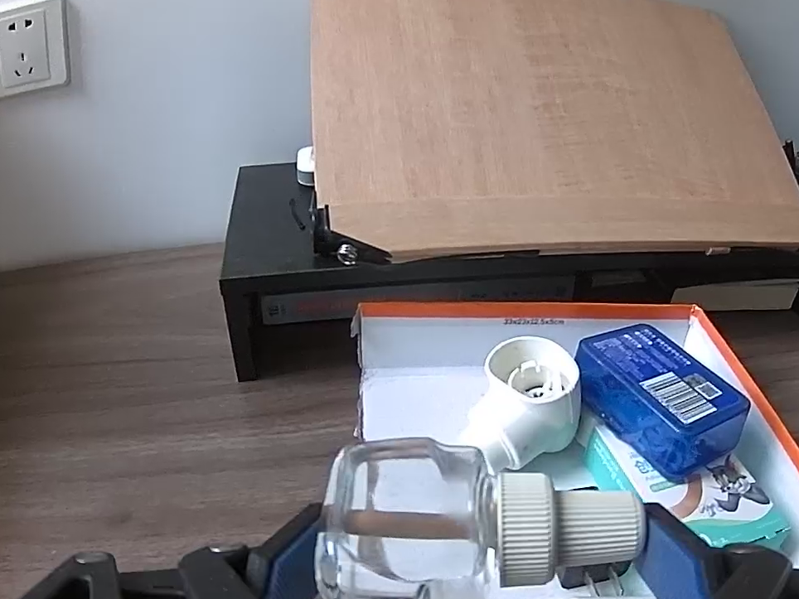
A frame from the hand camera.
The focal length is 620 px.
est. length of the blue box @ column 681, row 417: 9.8cm
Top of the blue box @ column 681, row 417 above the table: 6.8cm
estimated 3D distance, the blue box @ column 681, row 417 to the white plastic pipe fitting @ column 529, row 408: 7.6cm
